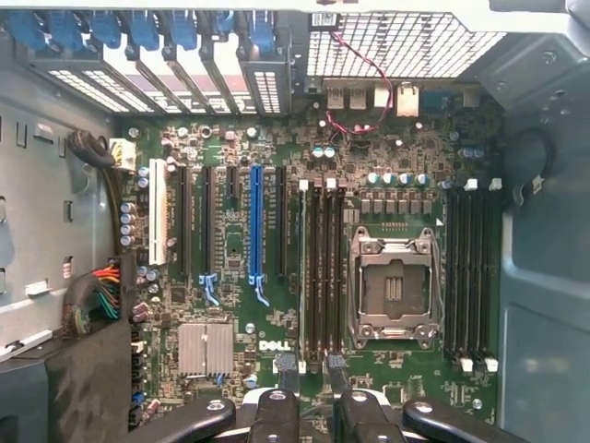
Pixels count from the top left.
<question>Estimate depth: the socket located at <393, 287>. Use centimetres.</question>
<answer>Roughly 30.6 centimetres.</answer>
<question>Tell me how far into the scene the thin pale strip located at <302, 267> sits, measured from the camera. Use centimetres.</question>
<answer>I'd say 30.3 centimetres.</answer>
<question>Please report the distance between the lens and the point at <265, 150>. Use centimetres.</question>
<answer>Close to 30.7 centimetres.</answer>
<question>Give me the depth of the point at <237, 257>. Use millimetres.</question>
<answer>309 millimetres from the camera.</answer>
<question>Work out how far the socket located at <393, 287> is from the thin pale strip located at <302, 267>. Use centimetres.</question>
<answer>It comes to 7.8 centimetres.</answer>
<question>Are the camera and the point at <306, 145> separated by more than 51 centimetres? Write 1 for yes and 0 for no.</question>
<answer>0</answer>
